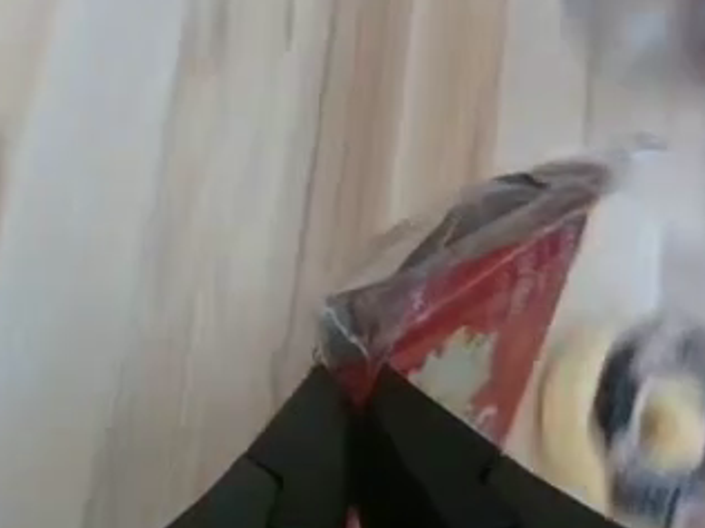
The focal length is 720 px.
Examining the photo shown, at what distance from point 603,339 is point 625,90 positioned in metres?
0.13

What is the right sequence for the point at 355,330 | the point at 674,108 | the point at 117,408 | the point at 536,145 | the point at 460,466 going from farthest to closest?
1. the point at 674,108
2. the point at 536,145
3. the point at 117,408
4. the point at 355,330
5. the point at 460,466

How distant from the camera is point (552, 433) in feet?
0.90

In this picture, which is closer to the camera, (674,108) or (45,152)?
(45,152)

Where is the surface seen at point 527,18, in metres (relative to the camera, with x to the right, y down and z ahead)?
(0.076, -0.108, 0.325)

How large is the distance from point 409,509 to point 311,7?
0.787 feet

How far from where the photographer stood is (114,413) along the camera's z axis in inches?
8.55

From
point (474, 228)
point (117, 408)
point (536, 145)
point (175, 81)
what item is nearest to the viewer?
point (474, 228)

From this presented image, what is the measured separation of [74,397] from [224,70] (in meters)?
0.12

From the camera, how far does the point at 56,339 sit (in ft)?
0.70

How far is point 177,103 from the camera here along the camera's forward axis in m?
0.25

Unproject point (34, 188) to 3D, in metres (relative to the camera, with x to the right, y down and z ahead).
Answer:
(-0.101, -0.024, 0.220)

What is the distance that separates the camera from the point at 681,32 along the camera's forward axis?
366mm

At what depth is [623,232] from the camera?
323 millimetres

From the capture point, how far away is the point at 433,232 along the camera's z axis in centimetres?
12.4

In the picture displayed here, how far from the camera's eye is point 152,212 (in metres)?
0.23

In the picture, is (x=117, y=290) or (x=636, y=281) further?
(x=636, y=281)

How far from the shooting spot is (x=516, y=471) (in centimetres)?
7.2

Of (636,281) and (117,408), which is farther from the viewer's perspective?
(636,281)

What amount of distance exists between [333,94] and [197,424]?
0.432 feet

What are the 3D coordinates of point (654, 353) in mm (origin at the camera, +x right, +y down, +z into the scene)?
(111, 33, 277)

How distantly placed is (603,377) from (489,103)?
119 mm

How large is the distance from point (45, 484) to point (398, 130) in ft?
0.58
